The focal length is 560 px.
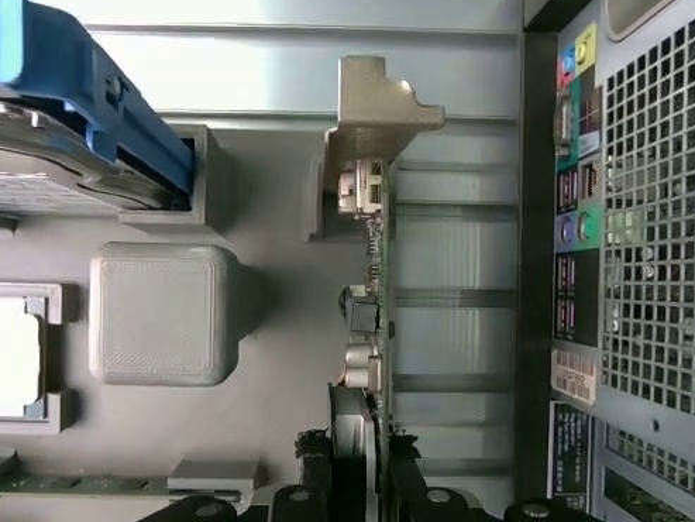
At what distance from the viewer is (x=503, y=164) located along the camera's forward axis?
0.853 feet

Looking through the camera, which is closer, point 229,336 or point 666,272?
point 229,336

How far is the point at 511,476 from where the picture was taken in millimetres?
247

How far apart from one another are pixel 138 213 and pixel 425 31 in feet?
0.498

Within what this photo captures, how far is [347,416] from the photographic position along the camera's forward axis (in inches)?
5.62

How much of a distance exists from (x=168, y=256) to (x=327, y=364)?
15.0 centimetres

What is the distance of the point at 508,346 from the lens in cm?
25.8

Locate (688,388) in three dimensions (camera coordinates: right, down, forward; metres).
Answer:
(0.096, 0.036, 0.157)

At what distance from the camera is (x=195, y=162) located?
210 millimetres

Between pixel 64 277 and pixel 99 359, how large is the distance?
15.7 centimetres

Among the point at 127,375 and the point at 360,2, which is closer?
the point at 127,375

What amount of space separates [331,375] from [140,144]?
0.137m

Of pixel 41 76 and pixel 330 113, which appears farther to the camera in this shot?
pixel 330 113

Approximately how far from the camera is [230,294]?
112 mm

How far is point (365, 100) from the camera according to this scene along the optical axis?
0.120 meters

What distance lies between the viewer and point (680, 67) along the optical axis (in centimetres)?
16.9

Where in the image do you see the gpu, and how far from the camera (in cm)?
(364,356), 15.5 cm

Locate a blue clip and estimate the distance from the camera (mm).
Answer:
(88, 82), 106 mm

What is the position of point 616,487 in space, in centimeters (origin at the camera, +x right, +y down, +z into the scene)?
(10.9, 9.2, 22.2)
